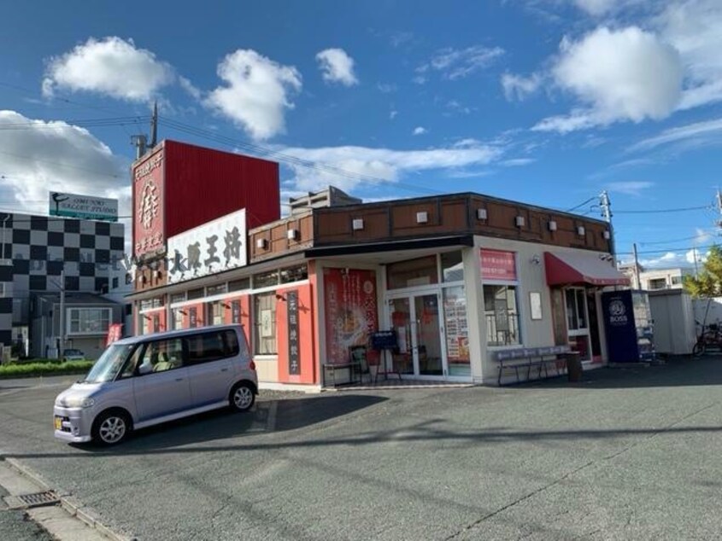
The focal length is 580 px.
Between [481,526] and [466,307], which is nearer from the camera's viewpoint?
[481,526]

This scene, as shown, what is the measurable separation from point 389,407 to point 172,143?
48.2 ft

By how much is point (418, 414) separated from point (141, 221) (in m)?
17.2

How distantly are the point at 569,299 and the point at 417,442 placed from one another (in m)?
9.93

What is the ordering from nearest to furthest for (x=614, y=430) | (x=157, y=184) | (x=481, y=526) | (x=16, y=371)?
(x=481, y=526) → (x=614, y=430) → (x=157, y=184) → (x=16, y=371)

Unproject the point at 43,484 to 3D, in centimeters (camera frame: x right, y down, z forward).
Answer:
(-399, 269, 722)

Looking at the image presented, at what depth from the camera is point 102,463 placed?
811cm

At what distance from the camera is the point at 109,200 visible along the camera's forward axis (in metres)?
34.2

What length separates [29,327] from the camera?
51.7 m

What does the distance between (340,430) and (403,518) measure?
12.8 feet

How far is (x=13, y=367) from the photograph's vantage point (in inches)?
1133

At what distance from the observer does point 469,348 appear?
12.8 m

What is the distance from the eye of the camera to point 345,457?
7090 millimetres

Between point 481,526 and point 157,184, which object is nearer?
point 481,526

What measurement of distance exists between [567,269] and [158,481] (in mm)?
11163

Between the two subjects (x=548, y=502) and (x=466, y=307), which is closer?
(x=548, y=502)

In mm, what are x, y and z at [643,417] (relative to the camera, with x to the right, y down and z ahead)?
(3906, 2036, 7948)

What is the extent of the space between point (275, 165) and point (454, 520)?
19.5 m

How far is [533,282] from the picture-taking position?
14495 mm

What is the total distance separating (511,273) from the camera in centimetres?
1393

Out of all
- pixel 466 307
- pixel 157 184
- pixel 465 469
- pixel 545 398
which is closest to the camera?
pixel 465 469

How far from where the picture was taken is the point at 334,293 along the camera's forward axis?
1386 centimetres

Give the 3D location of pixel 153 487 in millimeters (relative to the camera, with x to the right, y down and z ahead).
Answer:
(-2393, 2507, 6631)
